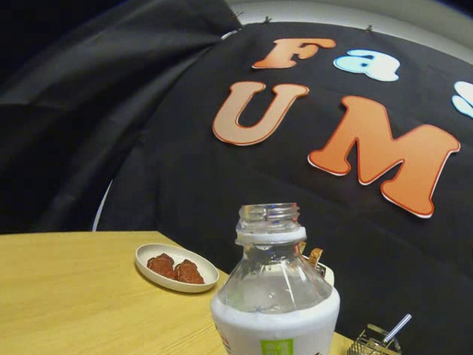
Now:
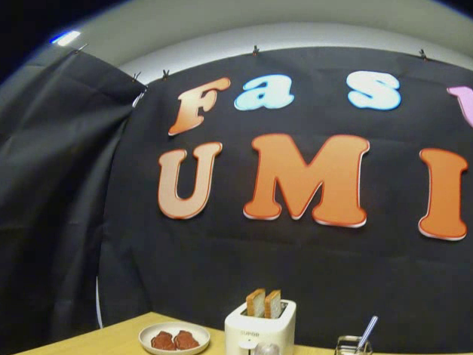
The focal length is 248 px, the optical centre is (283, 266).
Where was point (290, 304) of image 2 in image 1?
[328, 270]
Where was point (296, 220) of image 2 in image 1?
[362, 185]
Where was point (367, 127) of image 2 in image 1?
[462, 131]
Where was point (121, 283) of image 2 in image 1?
[135, 193]
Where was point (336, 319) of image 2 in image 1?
[355, 304]
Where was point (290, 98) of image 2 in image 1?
[394, 77]
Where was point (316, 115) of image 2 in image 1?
[416, 101]
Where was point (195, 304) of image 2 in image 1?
[210, 236]
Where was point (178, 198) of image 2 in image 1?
[238, 124]
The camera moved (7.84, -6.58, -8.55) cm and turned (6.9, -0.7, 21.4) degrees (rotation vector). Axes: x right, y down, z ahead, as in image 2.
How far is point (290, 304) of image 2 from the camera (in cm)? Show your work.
Match in image 1: (328, 270)
Lens distortion: too large to triangulate
Depth ≈ 55.4 cm
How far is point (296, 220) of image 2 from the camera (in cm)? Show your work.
Match in image 1: (362, 185)
Lens distortion: too large to triangulate
Depth ≈ 65.3 cm
